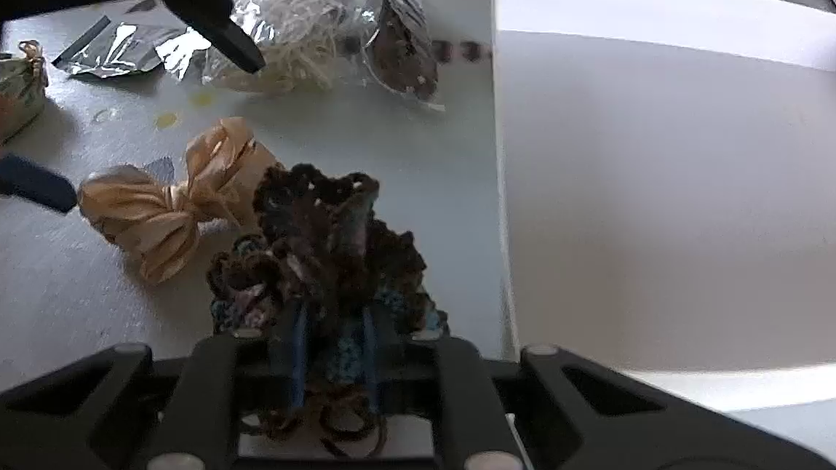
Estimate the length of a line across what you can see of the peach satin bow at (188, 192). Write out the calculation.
Real span ≈ 8.8 cm
Edge pixels: (107, 242), (264, 146)
Span in the image = √((264 − 107)² + (242 − 146)²) = 184 px
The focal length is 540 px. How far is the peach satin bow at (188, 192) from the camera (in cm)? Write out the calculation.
Depth = focal length × real span ÷ span in the image = 540 × 8.8 ÷ 184 = 25.8 cm
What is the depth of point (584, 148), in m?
0.269
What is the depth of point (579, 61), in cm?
32.0
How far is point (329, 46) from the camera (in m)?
0.304
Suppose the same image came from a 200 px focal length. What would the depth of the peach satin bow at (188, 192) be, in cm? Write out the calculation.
Depth = focal length × real span ÷ span in the image = 200 × 8.8 ÷ 184 = 9.6 cm
